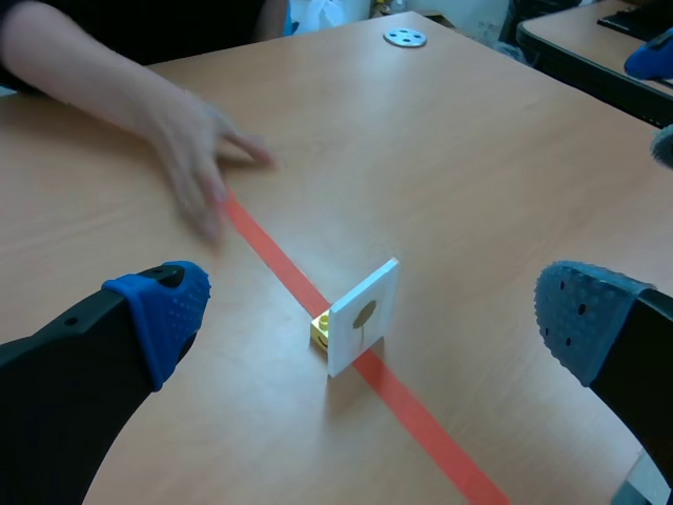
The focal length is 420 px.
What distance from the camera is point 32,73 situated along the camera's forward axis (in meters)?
0.407

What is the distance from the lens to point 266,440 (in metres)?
0.261

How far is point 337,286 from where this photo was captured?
0.339 m

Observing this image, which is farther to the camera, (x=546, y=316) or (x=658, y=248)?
(x=658, y=248)

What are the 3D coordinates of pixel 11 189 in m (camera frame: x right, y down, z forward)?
(-0.302, -0.065, 0.375)

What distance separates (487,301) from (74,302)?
325mm

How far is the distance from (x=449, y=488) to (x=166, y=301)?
232mm

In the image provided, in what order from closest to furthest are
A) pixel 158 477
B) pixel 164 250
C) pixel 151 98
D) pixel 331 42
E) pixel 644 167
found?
pixel 158 477 < pixel 164 250 < pixel 151 98 < pixel 644 167 < pixel 331 42

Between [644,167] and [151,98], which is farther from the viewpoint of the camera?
[644,167]

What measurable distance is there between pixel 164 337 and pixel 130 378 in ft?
0.037

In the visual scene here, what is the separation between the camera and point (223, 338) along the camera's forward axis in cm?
30.2

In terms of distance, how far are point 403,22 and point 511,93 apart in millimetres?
240

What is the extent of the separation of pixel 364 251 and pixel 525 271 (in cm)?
14.5

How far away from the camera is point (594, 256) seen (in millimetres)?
387

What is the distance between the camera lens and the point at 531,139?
50.1 cm

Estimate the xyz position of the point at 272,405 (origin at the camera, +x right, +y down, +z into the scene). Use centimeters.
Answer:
(-4.5, 9.7, 27.5)

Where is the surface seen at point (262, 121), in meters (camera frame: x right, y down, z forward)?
(-0.089, -0.159, 0.474)

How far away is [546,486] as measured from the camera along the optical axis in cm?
25.8

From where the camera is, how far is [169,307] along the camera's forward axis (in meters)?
0.094

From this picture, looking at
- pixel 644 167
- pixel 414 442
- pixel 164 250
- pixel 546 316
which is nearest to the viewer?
pixel 546 316

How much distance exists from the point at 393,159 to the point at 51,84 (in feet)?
1.166

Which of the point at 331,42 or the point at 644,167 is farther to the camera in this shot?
the point at 331,42

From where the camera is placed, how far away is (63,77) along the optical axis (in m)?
0.398
